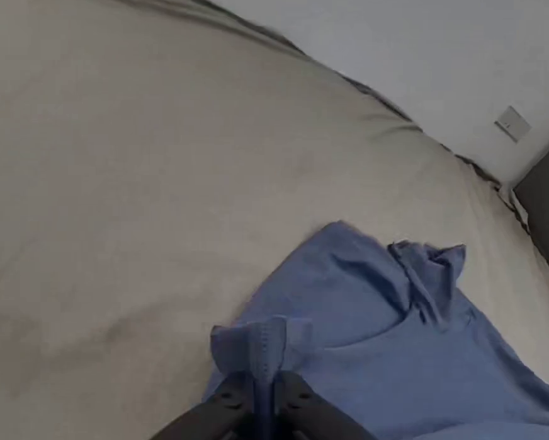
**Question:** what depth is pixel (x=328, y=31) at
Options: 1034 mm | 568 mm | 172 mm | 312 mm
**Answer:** 1034 mm

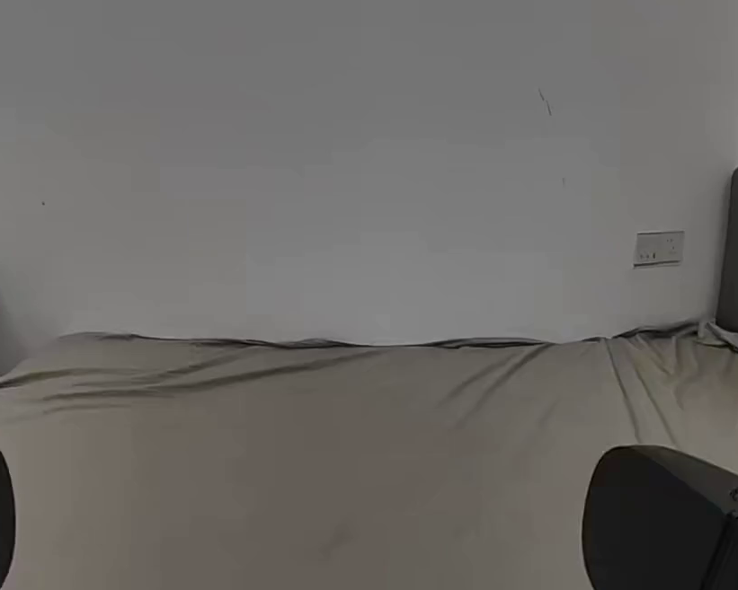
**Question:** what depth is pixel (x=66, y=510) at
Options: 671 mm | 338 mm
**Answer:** 671 mm

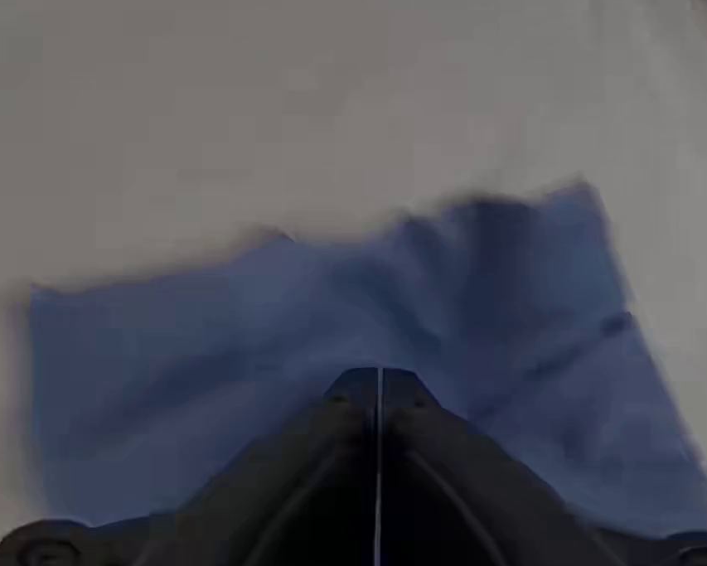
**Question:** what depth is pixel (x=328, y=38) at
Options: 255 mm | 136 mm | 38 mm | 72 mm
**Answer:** 255 mm

